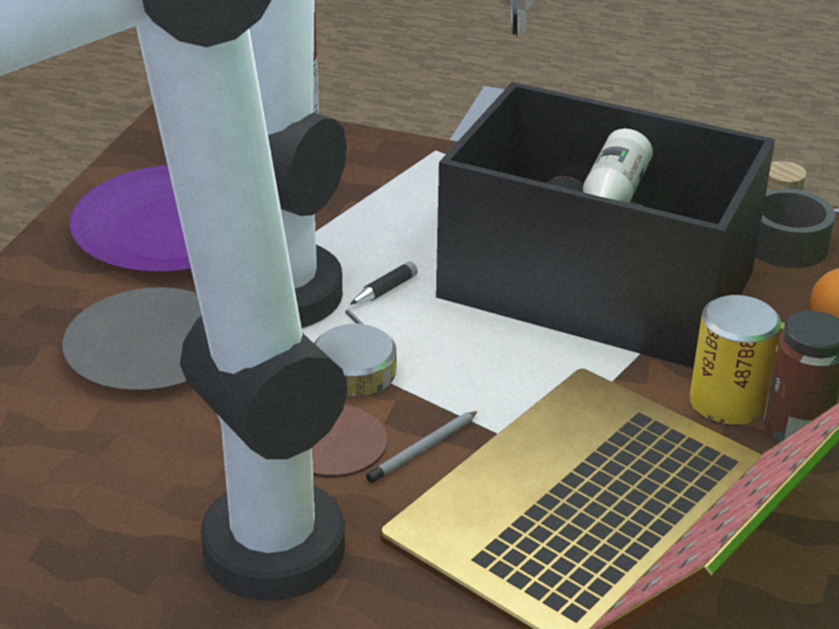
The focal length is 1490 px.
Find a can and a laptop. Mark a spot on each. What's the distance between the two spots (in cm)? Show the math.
Can: pixel (734, 360), depth ≈ 140.0 cm
Laptop: pixel (598, 507), depth ≈ 133.7 cm
Difference in the image plane ≈ 18.8 cm
Depth difference = 140.0 - 133.7 = 6.3 cm
Distance = √(difference in the image plane² + depth difference²) = √(18.8² + 6.3²) = 19.8 cm
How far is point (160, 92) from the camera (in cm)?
99.3
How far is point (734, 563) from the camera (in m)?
1.30
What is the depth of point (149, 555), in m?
1.30
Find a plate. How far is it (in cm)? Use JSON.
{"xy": [133, 338], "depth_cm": 155.0}
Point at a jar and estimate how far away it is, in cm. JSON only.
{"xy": [803, 373], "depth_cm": 136.9}
